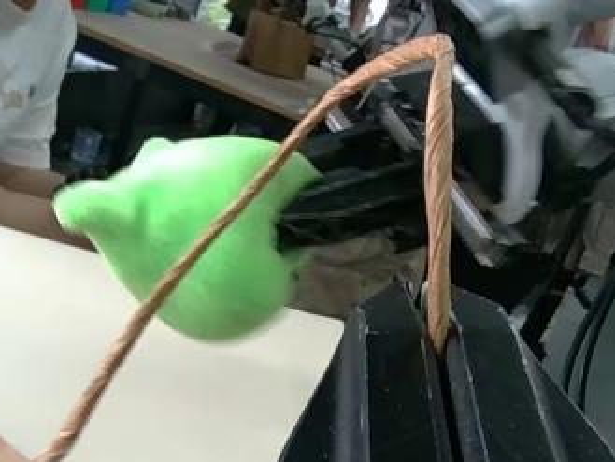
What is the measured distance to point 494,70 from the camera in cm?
25.2

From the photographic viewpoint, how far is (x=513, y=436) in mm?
62

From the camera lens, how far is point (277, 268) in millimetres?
238

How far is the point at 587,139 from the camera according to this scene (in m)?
0.295

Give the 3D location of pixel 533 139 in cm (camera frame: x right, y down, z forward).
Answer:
(8.3, -3.3, 26.8)

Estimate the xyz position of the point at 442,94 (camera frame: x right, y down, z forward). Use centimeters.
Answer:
(1.8, -1.8, 9.7)

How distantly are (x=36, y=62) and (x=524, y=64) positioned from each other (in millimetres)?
769

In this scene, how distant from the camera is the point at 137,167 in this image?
0.799 feet

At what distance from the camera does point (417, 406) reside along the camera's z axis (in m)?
0.065

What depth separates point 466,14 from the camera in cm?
24.7

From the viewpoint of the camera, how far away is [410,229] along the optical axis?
0.804ft

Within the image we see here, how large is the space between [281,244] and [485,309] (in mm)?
162

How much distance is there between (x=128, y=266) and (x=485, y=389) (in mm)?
185

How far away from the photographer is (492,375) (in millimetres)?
69

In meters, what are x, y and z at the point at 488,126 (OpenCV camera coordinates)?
(0.062, -0.036, 0.251)
